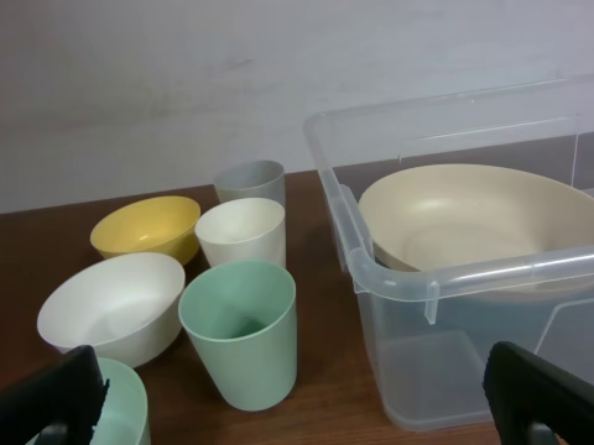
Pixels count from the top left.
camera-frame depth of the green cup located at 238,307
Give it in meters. I'd say 0.296 m.
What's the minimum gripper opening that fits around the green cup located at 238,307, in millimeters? Roughly 63 mm.
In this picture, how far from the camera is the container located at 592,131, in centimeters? About 42.2 cm.
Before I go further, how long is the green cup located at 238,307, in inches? Roughly 3.8 in at its longest.
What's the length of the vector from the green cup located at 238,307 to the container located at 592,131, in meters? Approximately 0.409 m.
